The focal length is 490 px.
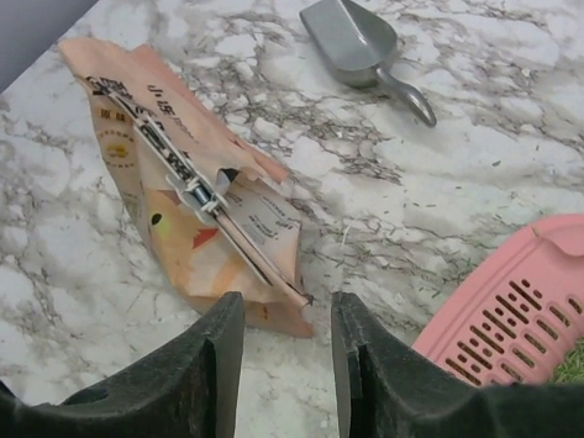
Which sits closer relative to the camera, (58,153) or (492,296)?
(492,296)

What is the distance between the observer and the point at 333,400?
1.286 feet

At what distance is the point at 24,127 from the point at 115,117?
32.9 centimetres

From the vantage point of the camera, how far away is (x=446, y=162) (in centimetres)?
47.4

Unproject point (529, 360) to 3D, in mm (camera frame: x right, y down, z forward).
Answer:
(148, 88, 292)

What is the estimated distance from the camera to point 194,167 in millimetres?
346

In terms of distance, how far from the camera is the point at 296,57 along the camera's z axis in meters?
0.59

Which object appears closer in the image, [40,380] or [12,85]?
[40,380]

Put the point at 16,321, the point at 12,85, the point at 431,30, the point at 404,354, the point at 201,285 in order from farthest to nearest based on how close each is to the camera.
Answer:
the point at 12,85, the point at 431,30, the point at 16,321, the point at 201,285, the point at 404,354

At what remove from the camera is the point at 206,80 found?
603mm

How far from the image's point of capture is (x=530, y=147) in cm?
46.1

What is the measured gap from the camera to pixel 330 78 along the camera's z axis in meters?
0.56

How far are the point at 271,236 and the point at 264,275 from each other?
44 millimetres

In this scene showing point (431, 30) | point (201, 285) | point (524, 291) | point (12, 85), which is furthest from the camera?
point (12, 85)

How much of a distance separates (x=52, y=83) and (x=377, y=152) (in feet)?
1.50

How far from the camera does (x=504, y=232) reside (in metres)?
0.43

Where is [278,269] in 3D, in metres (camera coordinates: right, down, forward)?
(-0.009, 0.036, 0.342)

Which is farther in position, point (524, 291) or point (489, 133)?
point (489, 133)

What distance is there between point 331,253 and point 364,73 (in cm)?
19.4

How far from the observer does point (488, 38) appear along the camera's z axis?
1.761 ft

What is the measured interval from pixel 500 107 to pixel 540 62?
7.4 cm

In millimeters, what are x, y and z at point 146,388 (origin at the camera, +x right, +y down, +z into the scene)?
(-23, 27, 78)

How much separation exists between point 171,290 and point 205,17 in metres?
0.39
